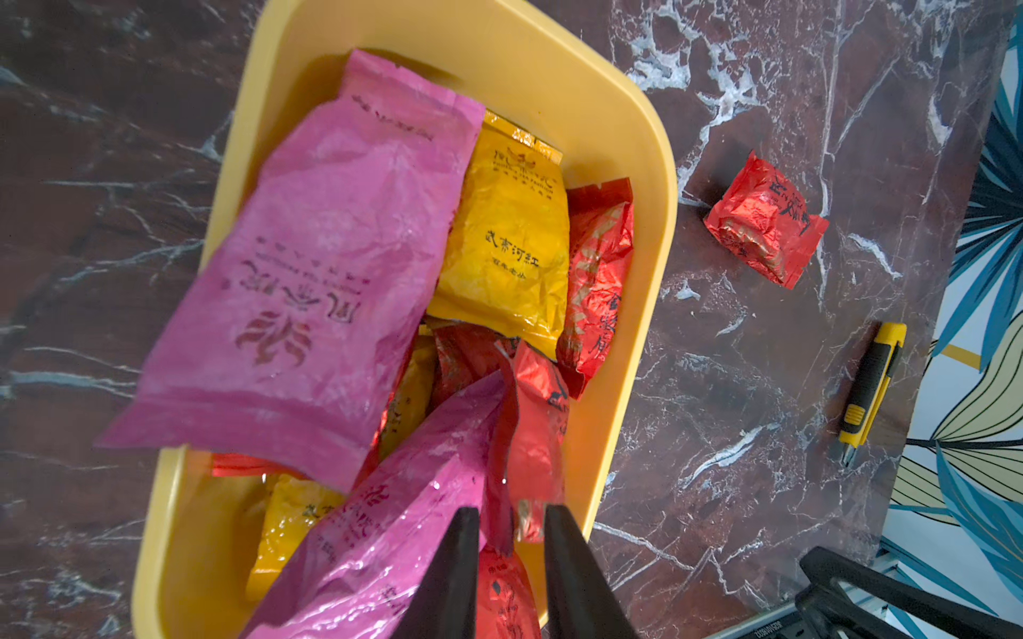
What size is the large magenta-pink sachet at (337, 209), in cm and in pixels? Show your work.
Actual size: about 13.3 cm
Endpoints: (230, 452), (401, 67)
Size in pixels = sqrt((401 - 230)^2 + (452 - 67)^2) = 421 px
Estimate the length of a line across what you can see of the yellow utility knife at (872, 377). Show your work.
Actual size: about 15.0 cm
Endpoints: (841, 460), (894, 323)
Size in pixels = sqrt((894 - 841)^2 + (460 - 323)^2) = 147 px
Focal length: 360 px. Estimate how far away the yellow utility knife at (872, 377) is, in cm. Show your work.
Distance = focal length * actual size / size in pixels = 360 * 15.0 / 147 = 36.7 cm
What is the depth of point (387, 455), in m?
0.154
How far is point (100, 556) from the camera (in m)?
0.151
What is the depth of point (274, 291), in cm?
9.1
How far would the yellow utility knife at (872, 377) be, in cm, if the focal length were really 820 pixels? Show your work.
Distance = focal length * actual size / size in pixels = 820 * 15.0 / 147 = 83.7 cm
